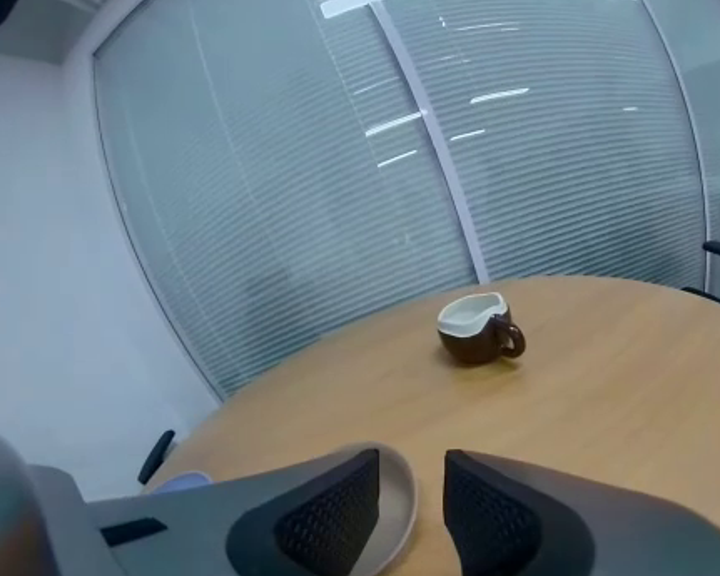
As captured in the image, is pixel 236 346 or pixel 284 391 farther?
pixel 236 346

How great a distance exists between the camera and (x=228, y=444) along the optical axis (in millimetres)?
377

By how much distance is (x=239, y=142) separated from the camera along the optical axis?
2.235 feet

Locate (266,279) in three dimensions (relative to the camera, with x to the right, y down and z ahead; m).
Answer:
(-0.281, -0.028, 0.769)

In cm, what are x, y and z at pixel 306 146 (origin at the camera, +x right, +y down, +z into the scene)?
(-15.4, -38.1, 66.3)

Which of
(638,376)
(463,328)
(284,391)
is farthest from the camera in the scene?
(284,391)

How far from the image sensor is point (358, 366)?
43.8 cm

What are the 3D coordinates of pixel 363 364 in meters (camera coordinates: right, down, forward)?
(0.003, 0.134, 0.433)

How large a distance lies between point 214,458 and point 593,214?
3.600 feet

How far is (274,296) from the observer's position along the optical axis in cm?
77.9

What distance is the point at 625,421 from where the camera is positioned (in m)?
0.107

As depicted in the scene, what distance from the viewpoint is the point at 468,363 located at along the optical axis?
11.40 inches

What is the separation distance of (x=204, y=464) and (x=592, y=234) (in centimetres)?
110.2

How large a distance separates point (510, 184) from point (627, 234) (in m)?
0.465

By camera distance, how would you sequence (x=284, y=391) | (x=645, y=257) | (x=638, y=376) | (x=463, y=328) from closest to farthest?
(x=638, y=376) → (x=463, y=328) → (x=284, y=391) → (x=645, y=257)

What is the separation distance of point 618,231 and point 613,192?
12.7 cm

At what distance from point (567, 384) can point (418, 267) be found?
54.4cm

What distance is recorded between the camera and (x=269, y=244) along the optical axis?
0.742 metres

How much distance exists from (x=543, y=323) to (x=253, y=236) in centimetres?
75.2

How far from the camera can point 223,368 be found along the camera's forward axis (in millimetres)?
881

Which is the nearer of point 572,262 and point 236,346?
point 572,262

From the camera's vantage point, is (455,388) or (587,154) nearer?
(455,388)

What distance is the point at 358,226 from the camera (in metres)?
0.695
